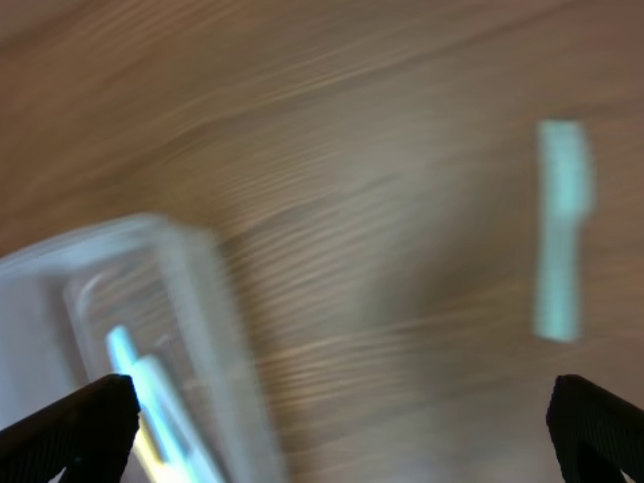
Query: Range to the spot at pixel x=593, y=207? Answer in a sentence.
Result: In camera coordinates, the spot at pixel x=593, y=207 has a depth of 338 mm.
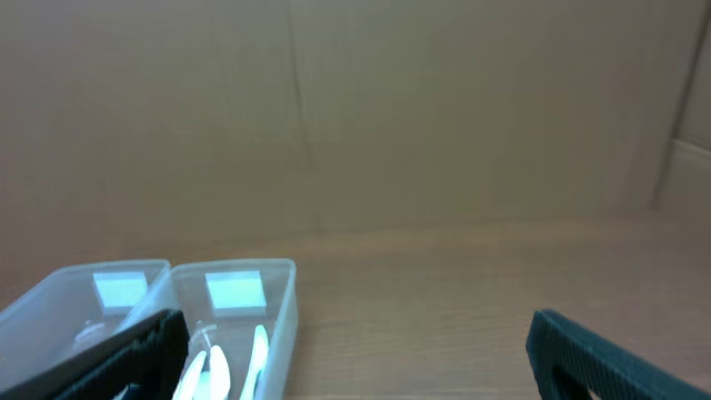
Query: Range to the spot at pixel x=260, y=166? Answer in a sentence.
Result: In camera coordinates, the spot at pixel x=260, y=166 has a depth of 699 mm.
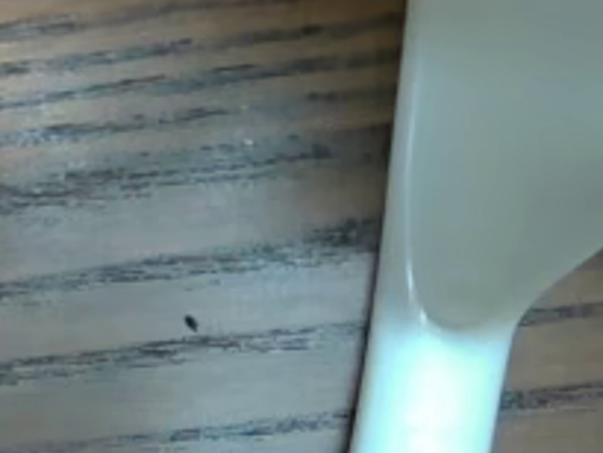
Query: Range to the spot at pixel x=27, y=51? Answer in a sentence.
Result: In camera coordinates, the spot at pixel x=27, y=51 has a depth of 69 mm.
